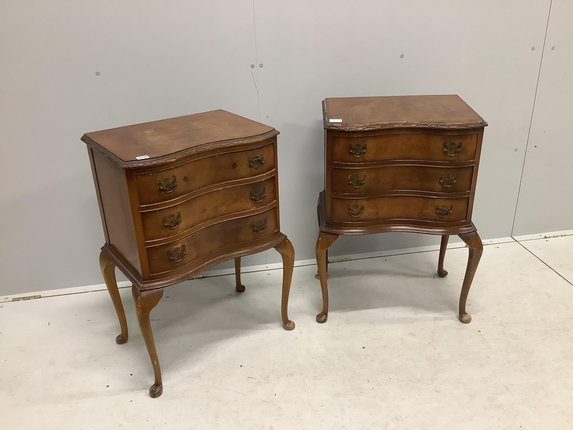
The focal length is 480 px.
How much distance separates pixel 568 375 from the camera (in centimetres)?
213

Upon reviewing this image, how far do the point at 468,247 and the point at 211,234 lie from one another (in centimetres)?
126

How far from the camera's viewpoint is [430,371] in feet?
7.13

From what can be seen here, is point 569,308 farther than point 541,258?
No

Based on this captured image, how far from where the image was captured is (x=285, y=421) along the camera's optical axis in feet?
6.40

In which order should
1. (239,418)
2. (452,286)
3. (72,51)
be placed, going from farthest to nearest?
1. (452,286)
2. (72,51)
3. (239,418)

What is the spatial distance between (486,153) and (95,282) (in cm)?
251

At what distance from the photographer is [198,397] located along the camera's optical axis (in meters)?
2.08

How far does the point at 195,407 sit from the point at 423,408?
37.6 inches

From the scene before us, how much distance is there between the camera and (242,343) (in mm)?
2381

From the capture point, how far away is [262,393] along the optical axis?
208cm

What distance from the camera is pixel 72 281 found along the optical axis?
2.81m

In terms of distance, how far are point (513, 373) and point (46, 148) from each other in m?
2.53

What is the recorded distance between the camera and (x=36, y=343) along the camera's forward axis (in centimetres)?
242

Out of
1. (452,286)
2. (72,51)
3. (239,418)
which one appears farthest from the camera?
(452,286)

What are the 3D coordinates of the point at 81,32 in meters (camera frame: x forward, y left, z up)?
(2.31, 0.99, 0.88)

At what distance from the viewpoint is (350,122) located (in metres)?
2.10

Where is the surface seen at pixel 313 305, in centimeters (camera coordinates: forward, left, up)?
(265, -15, -50)

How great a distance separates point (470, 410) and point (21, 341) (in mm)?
2169

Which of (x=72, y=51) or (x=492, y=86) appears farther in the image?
(x=492, y=86)

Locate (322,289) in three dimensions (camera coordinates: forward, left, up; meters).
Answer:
(2.44, -0.18, -0.38)

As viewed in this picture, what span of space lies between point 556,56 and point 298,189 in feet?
5.56

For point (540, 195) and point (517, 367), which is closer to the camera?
point (517, 367)
